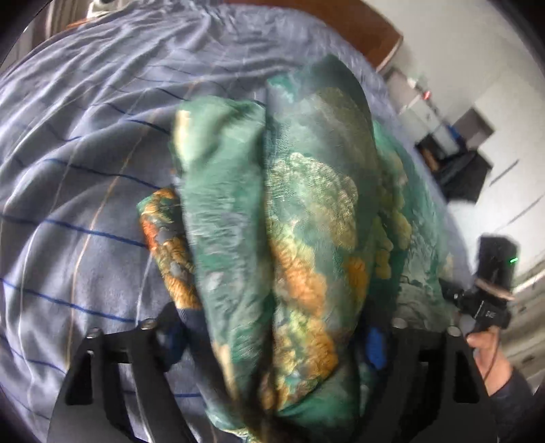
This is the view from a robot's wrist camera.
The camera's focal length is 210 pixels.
| pixel (268, 227) z distance from camera | 8 centimetres. |
| viewer distance to pixel (97, 255) | 10 centimetres. |
| larger camera distance pixel (169, 91) or pixel (269, 288) | Pixel (169, 91). |
| measured depth of pixel (253, 325) | 7 centimetres. |
| measured depth of pixel (211, 276) | 8 centimetres. |
| pixel (301, 216) distance from lens | 7 centimetres. |
